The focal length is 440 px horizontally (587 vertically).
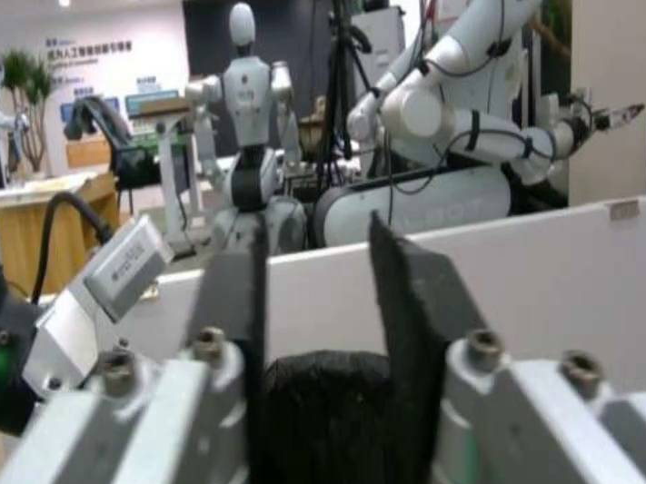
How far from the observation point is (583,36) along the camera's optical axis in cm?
180.7

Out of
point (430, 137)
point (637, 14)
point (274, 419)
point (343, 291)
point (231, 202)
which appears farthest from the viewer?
point (231, 202)

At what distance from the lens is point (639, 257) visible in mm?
696

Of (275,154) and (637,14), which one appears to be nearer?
(637,14)

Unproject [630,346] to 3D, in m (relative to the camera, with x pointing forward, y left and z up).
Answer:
(0.713, -0.468, -0.121)

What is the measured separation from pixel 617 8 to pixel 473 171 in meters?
0.95

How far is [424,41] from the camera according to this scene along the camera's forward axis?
1242 mm

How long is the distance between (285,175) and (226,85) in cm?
50.2

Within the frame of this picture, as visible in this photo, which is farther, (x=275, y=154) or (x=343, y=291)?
(x=275, y=154)

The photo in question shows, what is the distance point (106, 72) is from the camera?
5.83 metres

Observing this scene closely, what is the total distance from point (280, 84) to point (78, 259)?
119.4 centimetres

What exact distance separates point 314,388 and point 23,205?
2.04 metres

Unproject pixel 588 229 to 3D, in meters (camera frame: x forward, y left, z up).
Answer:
(0.675, -0.383, 0.013)

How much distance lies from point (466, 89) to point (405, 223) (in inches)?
11.04

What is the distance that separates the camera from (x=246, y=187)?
2.27 m

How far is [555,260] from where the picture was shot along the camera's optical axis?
67.2 centimetres

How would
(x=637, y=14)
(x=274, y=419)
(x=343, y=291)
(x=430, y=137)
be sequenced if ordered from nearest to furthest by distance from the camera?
(x=274, y=419) < (x=343, y=291) < (x=430, y=137) < (x=637, y=14)

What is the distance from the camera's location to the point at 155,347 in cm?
56.2

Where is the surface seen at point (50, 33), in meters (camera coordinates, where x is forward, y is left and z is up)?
(5.723, 3.668, 2.113)

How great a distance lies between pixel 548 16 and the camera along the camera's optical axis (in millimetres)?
2235

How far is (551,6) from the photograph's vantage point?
220.5 cm

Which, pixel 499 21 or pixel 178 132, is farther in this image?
pixel 178 132

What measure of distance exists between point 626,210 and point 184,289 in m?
0.64
